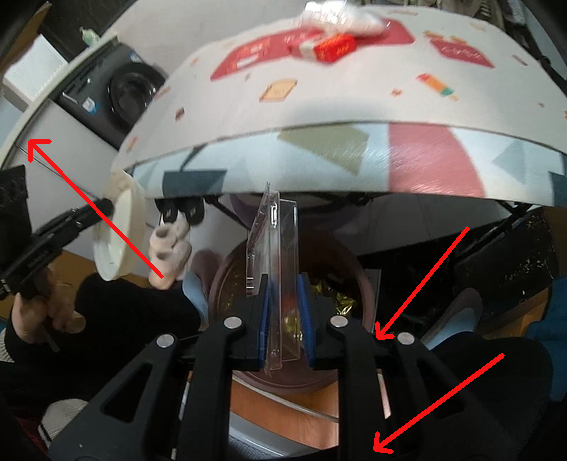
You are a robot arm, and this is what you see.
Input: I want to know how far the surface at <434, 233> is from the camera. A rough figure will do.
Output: 540 millimeters
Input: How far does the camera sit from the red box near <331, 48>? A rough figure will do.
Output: 202 millimeters
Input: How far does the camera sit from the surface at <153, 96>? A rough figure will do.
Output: 943 millimeters
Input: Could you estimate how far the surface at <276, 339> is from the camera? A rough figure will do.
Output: 104 millimeters
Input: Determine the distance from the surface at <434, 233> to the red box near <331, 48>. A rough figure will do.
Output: 571 millimeters
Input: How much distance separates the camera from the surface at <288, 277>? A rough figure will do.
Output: 110 millimeters
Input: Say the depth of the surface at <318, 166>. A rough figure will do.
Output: 176 millimeters
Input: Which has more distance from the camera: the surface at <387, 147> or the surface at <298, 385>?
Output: the surface at <298, 385>
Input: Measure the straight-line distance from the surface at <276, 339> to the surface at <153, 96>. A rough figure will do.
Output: 1400 millimeters
